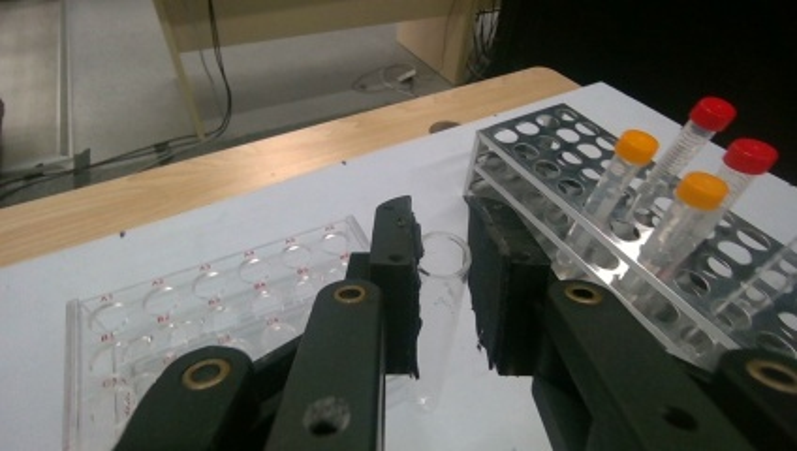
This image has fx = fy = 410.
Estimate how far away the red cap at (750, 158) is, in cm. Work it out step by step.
Real size ~ 1.8 cm
Edges: (745, 172), (757, 142)
Size in pixels = sqrt((757 - 745)**2 + (172 - 142)**2) = 32 px
Distance from the camera = focal length * real size / size in pixels = 410 * 1.8 / 32 = 23.1 cm
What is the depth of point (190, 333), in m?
0.20
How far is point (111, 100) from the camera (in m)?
1.73
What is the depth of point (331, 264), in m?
0.23
